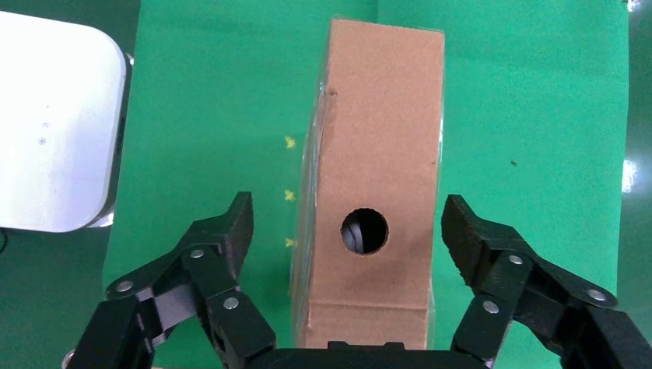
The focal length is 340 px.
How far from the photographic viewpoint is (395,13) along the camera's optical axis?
410 mm

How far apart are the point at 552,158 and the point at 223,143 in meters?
0.388

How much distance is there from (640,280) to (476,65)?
0.329 meters

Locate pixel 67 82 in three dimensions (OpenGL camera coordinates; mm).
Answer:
(-290, 115, -381)

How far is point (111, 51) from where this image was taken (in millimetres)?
386

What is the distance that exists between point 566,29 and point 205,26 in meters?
0.435

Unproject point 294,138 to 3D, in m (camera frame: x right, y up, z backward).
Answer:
(-0.036, 0.052, -0.387)

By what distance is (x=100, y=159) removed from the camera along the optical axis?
15.03 inches

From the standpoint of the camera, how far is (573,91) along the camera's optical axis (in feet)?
1.339

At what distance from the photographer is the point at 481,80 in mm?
406

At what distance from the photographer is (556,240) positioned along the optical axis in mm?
395

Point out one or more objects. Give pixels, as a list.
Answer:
- box [374, 177]

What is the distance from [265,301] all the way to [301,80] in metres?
0.254

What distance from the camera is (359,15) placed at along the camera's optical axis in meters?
0.400

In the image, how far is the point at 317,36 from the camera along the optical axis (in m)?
0.398
